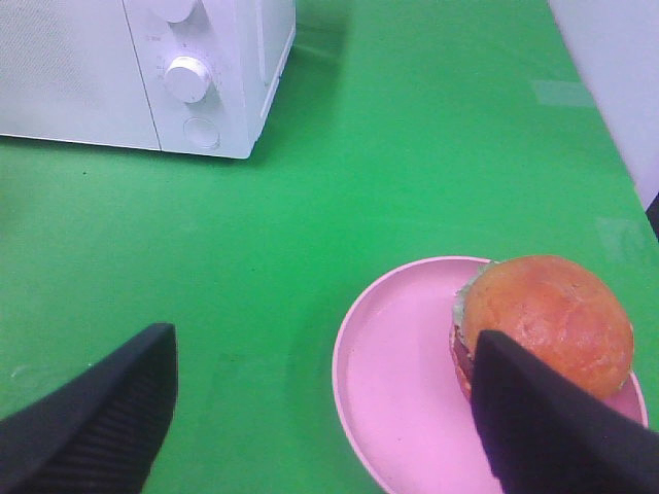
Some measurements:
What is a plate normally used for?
Serving or holding food
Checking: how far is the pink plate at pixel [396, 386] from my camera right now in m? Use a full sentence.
The distance between the camera and the pink plate at pixel [396, 386] comes out to 0.373m.
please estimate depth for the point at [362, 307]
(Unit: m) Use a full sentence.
The z-distance from the camera to the point at [362, 307] is 0.401m.
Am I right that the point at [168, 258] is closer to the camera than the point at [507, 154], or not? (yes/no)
Yes
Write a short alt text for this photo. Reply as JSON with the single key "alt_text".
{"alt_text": "A toy burger on a round pink plate on a green surface, with a white box with round knobs behind and dark blurry gripper fingers in front."}
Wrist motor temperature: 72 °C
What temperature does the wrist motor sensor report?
72 °C
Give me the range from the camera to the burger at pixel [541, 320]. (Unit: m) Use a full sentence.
The camera is separated from the burger at pixel [541, 320] by 0.289m.
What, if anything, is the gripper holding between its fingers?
Nothing
